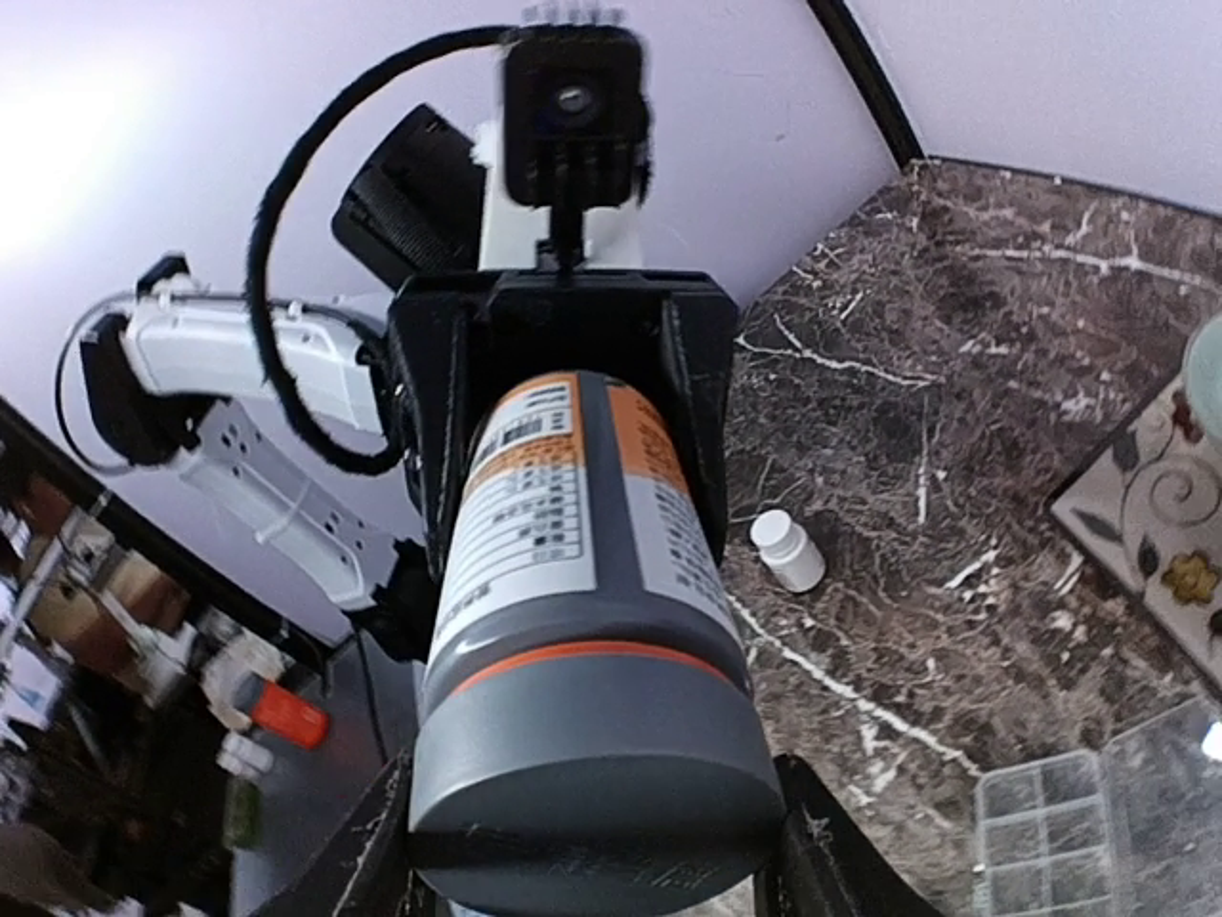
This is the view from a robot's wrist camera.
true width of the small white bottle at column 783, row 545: 3.4 cm
